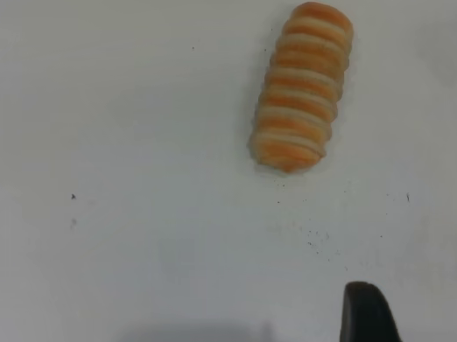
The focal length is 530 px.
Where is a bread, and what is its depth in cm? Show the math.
Position in the image: (303, 89)
Endpoints: (280, 169), (327, 5)
Size in pixels = sqrt((327 - 280)^2 + (169 - 5)^2) = 171 px
Real size ≈ 14.5 cm
Depth = focal length * real size / size in pixels = 530 * 14.5 / 171 = 44.9 cm
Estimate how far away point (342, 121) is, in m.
0.460
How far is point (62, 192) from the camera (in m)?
0.432
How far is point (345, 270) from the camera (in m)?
0.428
